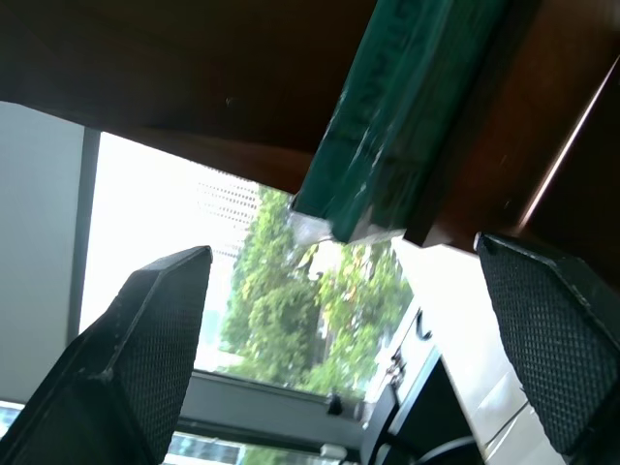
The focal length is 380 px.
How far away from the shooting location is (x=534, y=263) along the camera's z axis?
7.6cm

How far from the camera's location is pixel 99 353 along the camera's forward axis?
61 millimetres

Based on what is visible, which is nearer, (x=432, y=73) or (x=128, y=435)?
(x=128, y=435)

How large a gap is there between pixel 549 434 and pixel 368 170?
74 mm

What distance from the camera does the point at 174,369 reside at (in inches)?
3.11

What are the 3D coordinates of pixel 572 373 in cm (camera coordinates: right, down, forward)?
(4.7, 2.5, 6.7)

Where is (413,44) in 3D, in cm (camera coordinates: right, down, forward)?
(2.5, -4.7, 9.3)

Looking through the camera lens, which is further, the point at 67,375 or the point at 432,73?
the point at 432,73

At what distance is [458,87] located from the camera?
111 mm

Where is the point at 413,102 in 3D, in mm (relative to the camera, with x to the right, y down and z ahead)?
(27, -34, 98)

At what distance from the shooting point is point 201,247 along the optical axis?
0.10 metres

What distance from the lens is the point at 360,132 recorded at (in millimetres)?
104

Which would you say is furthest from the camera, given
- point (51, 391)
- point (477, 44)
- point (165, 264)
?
point (477, 44)

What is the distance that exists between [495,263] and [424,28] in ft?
0.20

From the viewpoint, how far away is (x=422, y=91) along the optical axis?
0.322ft

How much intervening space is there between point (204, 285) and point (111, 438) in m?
0.04

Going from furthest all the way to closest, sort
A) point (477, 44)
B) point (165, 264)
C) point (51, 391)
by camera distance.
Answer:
point (477, 44)
point (165, 264)
point (51, 391)

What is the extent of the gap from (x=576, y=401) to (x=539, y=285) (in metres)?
0.02

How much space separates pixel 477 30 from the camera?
10.7 cm

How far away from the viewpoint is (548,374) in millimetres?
73

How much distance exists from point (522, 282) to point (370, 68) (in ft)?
0.20

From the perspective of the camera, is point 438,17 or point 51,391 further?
point 438,17
